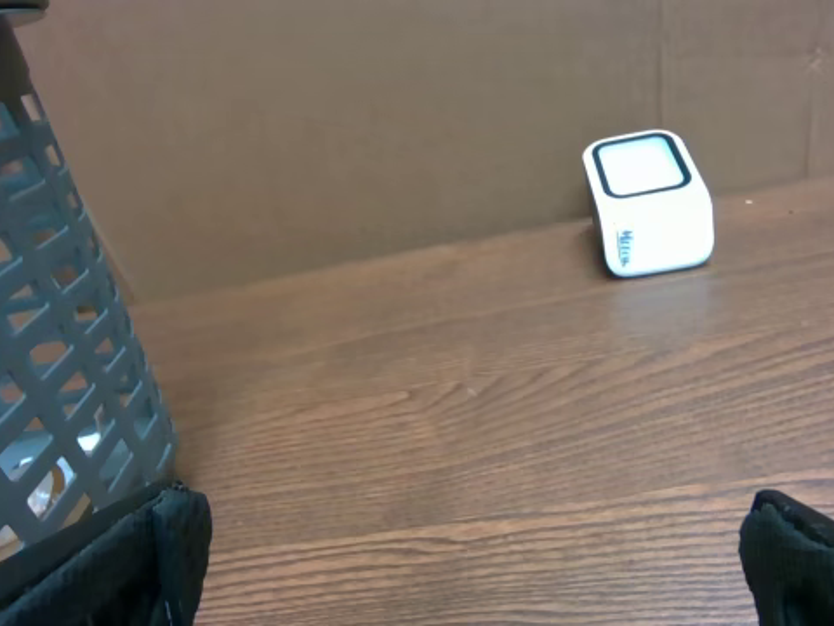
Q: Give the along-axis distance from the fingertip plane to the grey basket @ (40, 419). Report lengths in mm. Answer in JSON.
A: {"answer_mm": 124}
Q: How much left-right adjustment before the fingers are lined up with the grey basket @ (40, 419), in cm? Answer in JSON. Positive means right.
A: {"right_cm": -18.3}
